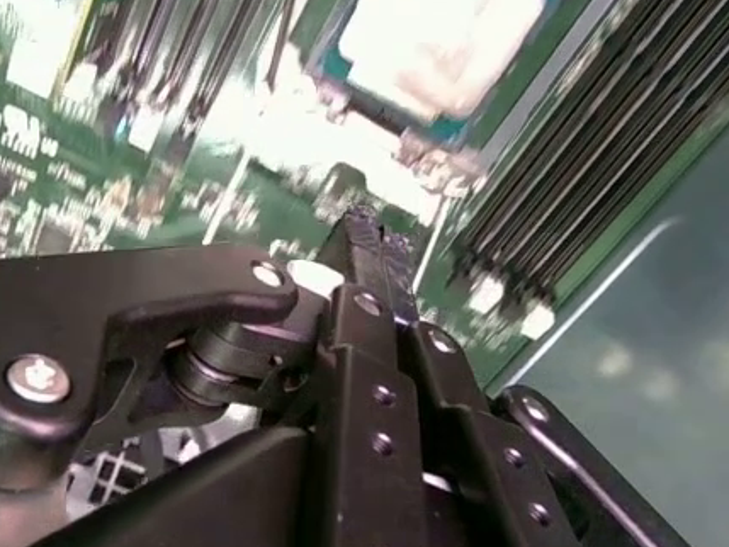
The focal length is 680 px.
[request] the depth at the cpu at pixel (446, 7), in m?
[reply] roughly 0.180 meters
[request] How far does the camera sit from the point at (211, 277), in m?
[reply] roughly 0.103 meters
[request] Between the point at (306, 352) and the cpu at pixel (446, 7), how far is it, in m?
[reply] roughly 0.110 meters
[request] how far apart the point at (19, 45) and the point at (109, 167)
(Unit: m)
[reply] roughly 0.042 meters
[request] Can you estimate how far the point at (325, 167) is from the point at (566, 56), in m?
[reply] roughly 0.075 meters
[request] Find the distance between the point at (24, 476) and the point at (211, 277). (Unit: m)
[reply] roughly 0.044 meters
